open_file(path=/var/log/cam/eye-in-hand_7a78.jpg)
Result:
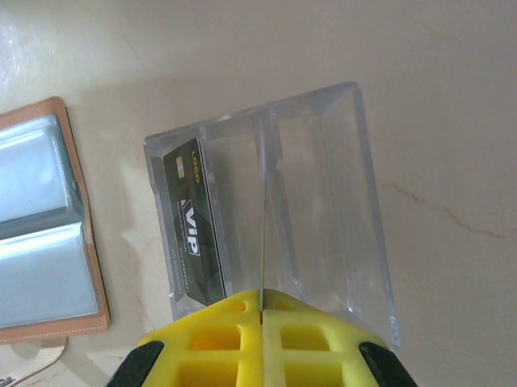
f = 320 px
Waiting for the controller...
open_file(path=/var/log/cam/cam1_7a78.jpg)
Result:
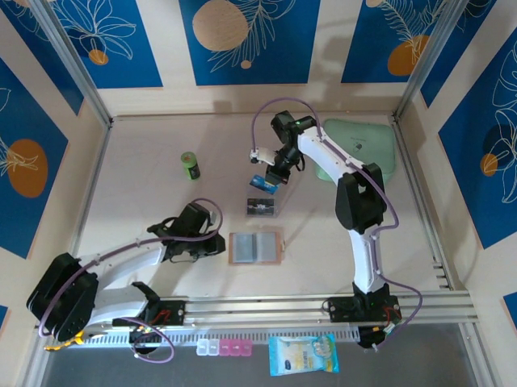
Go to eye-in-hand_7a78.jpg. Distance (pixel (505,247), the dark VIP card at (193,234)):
16 cm
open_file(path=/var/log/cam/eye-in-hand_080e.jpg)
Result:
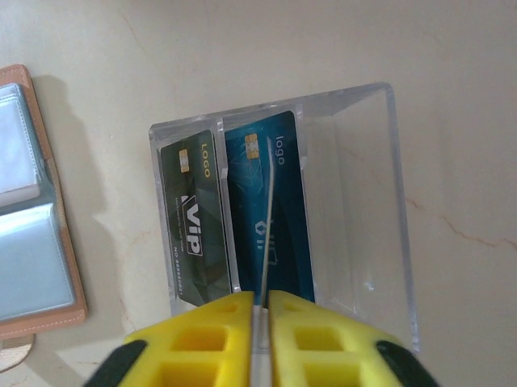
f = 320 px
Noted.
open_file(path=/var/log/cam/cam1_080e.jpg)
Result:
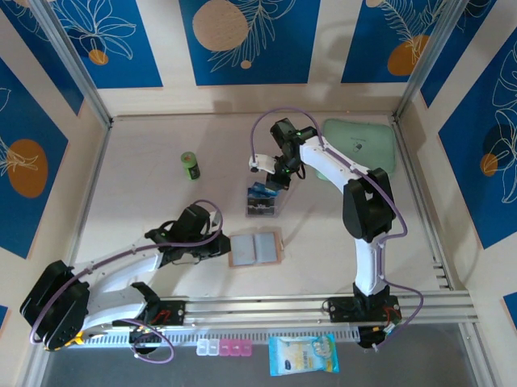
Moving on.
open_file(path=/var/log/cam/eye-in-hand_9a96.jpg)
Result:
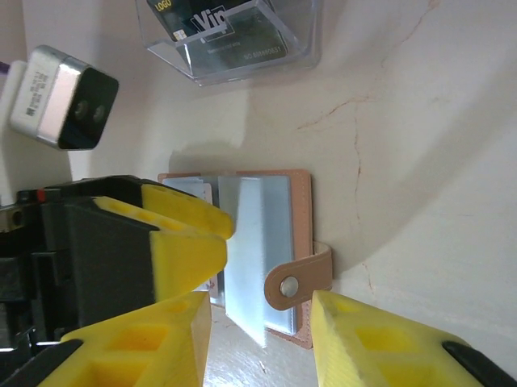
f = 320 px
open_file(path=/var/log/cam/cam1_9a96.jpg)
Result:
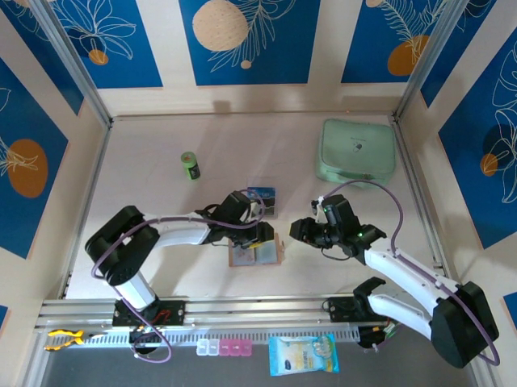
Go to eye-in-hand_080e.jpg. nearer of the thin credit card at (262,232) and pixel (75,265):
The thin credit card at (262,232)
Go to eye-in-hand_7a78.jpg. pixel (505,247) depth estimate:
16 cm
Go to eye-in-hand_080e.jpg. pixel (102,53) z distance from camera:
19 cm
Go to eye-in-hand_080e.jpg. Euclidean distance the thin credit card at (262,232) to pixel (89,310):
13 cm
